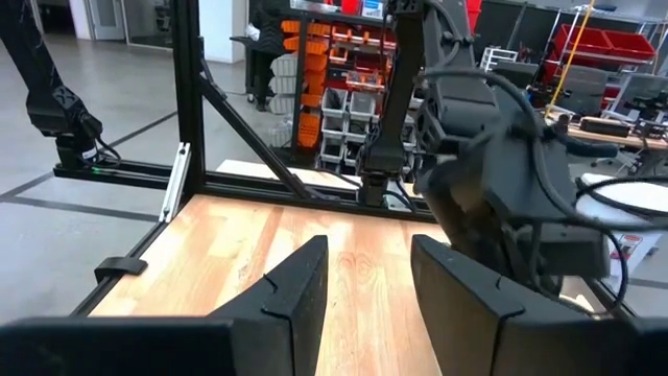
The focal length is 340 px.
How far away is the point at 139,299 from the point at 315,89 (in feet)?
7.557

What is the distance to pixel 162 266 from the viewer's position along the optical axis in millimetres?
487

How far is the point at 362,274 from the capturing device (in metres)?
0.529

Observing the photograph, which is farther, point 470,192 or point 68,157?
point 68,157

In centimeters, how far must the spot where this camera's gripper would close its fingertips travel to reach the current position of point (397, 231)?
55.5

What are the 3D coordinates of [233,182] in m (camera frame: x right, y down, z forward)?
(-0.215, -0.017, 0.713)

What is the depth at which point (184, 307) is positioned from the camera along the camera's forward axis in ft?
1.402

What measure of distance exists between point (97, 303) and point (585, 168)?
3.732 m

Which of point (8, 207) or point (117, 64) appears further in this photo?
point (117, 64)

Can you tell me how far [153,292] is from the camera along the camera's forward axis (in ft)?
1.456

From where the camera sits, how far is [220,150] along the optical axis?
9.029ft

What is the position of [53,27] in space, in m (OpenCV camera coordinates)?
(-4.807, -2.774, 5.717)

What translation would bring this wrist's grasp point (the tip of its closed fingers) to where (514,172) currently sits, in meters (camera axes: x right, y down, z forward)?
(0.108, -0.030, 0.113)

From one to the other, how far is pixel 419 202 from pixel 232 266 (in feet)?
1.361

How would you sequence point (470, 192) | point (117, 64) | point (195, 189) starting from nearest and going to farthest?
point (470, 192), point (195, 189), point (117, 64)

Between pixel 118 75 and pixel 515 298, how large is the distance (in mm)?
5804

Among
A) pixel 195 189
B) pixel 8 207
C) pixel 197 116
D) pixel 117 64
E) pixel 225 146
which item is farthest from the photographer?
pixel 117 64

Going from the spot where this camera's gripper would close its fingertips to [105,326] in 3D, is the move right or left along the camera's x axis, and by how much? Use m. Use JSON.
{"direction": "left", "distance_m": 0.035}

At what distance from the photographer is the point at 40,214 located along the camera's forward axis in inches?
76.26

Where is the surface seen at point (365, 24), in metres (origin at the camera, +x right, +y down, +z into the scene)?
(0.192, -1.041, 2.117)

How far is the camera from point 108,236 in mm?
1842

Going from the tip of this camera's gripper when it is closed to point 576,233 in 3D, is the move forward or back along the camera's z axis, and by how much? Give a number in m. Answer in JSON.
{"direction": "forward", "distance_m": 0.147}

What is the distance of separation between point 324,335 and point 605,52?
15.421ft

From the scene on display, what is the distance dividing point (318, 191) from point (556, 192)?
528 millimetres

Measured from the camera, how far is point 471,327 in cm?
6.8

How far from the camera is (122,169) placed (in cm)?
70.1

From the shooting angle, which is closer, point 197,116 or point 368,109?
point 197,116
